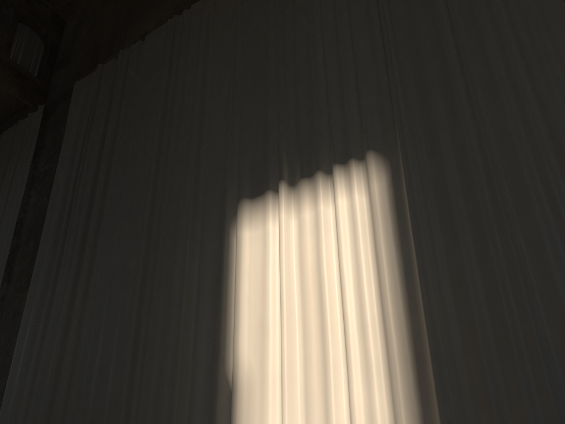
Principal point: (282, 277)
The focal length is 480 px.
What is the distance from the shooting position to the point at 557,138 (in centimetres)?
388

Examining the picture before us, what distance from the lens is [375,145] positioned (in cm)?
488

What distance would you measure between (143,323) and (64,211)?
11.0ft

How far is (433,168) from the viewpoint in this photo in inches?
175

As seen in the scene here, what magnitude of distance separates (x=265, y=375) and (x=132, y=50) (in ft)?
22.3

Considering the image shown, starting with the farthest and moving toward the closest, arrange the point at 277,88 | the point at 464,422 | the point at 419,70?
the point at 277,88, the point at 419,70, the point at 464,422

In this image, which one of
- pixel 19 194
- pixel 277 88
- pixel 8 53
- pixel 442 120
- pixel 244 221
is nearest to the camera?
pixel 442 120

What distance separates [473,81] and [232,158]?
9.37 ft

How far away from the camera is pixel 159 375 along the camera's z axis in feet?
17.8

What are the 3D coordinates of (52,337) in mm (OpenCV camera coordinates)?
(-3230, 833, 6800)

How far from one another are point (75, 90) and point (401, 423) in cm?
873

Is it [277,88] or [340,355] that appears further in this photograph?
[277,88]

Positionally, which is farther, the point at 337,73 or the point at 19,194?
the point at 19,194

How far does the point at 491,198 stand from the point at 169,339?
362 centimetres

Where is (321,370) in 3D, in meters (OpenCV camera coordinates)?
(0.35, 0.83, 4.34)

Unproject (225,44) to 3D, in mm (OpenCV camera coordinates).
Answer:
(-828, -3370, 7030)

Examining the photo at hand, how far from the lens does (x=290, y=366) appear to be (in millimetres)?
4476

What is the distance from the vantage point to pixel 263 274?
508 centimetres

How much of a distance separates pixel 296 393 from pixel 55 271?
186 inches

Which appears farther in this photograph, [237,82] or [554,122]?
[237,82]

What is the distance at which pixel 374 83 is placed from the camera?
5.21 metres

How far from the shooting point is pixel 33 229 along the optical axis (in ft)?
28.2

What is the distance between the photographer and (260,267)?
5154 millimetres
